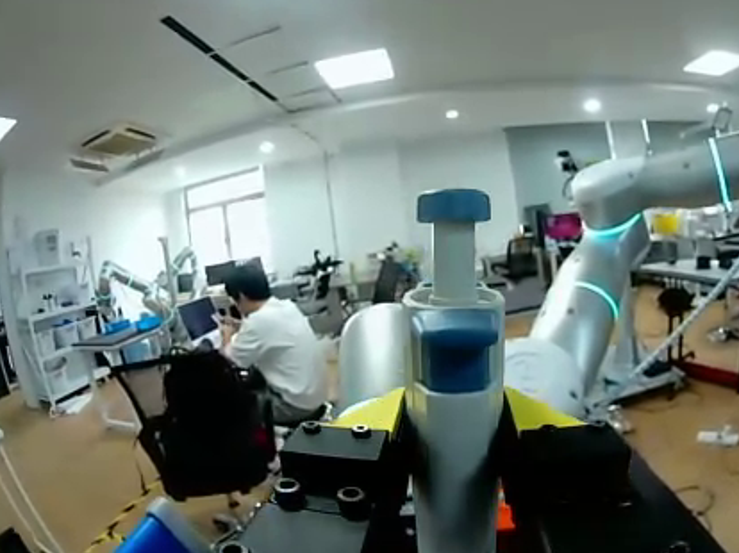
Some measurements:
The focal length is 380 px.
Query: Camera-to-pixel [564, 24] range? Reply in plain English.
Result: About 7.0ft.
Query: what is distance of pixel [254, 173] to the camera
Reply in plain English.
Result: 19.0ft or so.
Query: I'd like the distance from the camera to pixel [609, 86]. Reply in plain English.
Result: I'd say 10.2ft.
